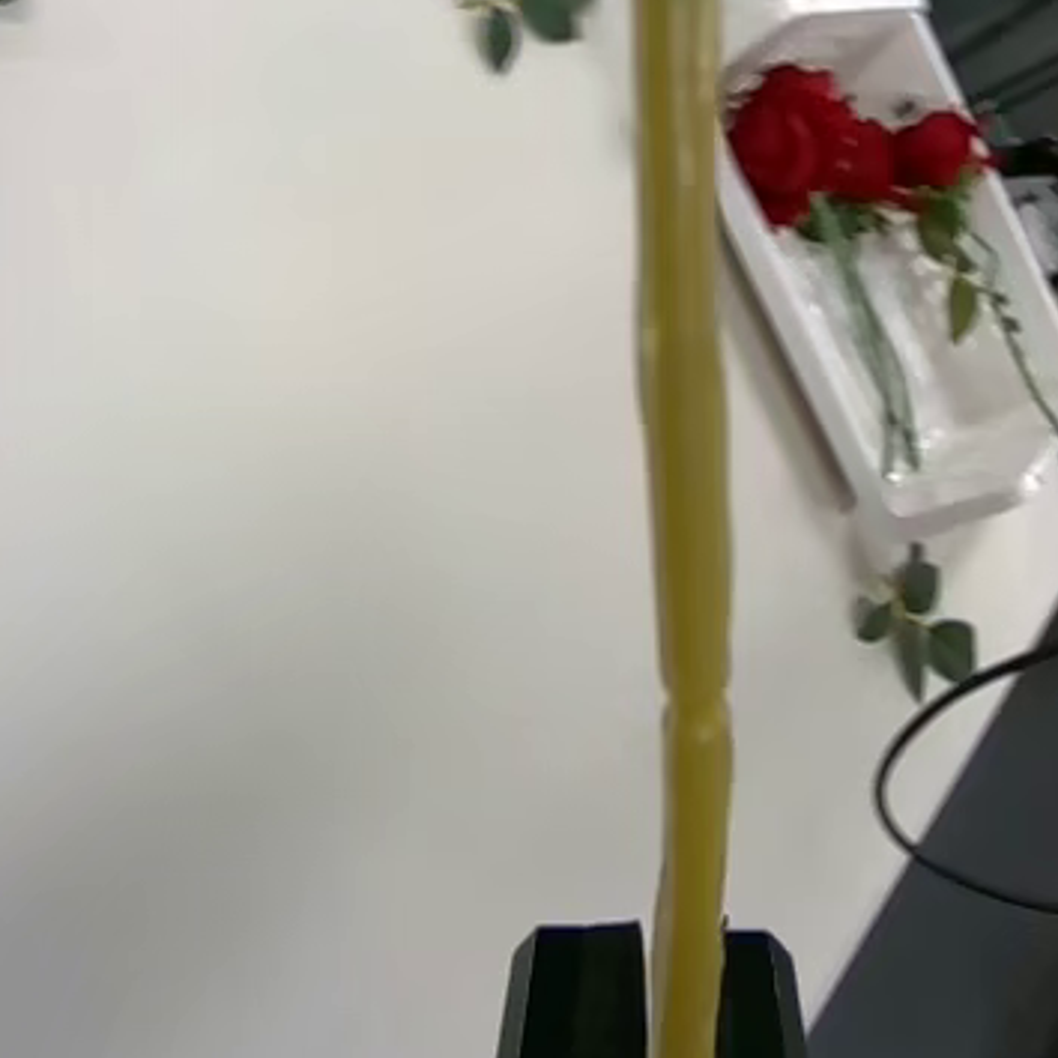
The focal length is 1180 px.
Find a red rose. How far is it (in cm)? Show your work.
Location: (942, 147)
Edge pixels: (941, 112), (941, 189)
Size in pixels = 189 - 112 = 77 px
True size ≈ 5.9 cm
Distance = focal length · true size / size in pixels = 1180 · 5.9 / 77 = 90.4 cm
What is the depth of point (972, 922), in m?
2.109
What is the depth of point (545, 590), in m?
0.588
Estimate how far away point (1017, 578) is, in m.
0.997
